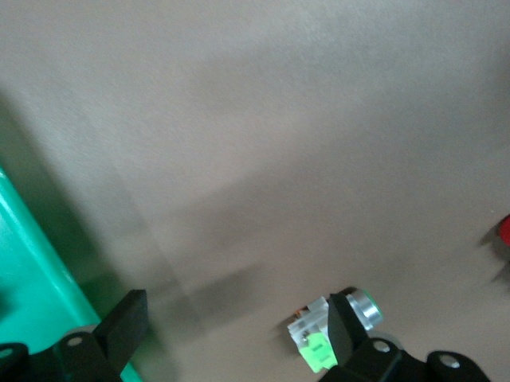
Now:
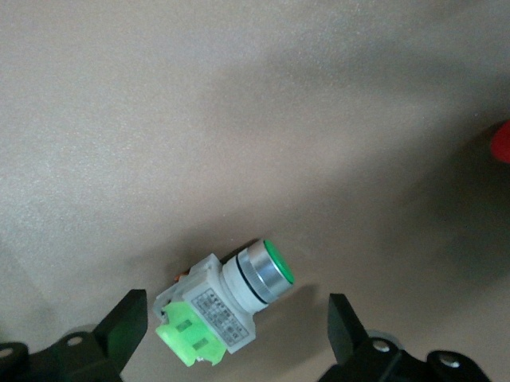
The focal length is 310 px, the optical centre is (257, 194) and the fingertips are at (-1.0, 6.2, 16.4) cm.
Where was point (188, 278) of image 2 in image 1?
[313, 315]
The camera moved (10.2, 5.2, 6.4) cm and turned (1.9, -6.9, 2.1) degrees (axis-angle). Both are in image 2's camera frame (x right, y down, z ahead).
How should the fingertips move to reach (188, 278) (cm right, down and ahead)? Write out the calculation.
In image 1: (313, 315)
Lens distortion: small
Corrected for the turn = (313, 315) rotated by (-1.9, 6.9, -2.1) degrees = (359, 328)
Disparity in x = 359 - 188 = 171 px
Pixels from centre = 359 - 257 = 102 px
Depth = (focal length · move right - pixels from centre · move ahead) / disparity = (310 · 10.2 - 102 · 6.4) / 171 = (3162 - 652.8) / 171 = 2509.2 / 171 = 14.7 cm
Right of the camera = (x - centre x) · depth / focal length = (188 - 257) · 14.7 / 310 = -3.3 cm
Down from the camera = (y - centre y) · depth / focal length = (278 - 194) · 14.7 / 310 = 4.0 cm
From the fingertips = (right, down, depth) - fingertips = (-3.3, 4.0, 14.7) - (-1.0, 6.2, 16.4) = (-2.3, -2.2, -1.7) cm
Would the fingertips close on that exact spot? no
